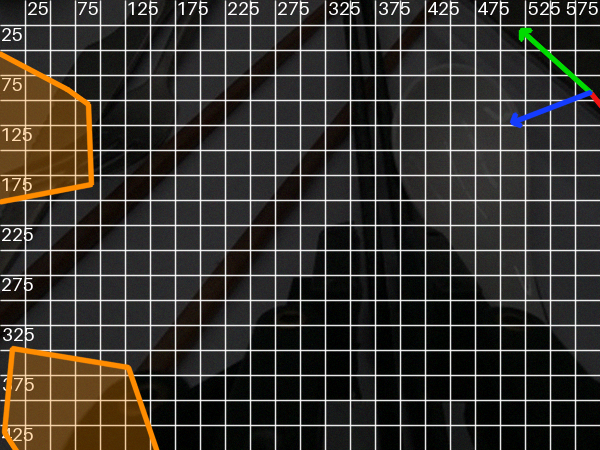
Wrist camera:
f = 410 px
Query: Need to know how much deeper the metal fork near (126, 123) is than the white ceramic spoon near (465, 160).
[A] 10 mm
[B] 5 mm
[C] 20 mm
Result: C
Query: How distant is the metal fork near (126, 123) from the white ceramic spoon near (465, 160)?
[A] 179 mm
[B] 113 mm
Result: B
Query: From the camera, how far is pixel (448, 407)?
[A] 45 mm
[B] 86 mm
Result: B
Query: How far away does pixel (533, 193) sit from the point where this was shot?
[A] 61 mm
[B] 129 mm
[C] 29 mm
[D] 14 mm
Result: B
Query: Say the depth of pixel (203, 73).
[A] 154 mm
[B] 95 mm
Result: A
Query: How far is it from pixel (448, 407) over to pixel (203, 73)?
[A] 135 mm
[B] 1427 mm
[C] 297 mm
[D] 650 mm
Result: A
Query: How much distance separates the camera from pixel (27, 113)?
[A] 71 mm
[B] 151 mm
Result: B
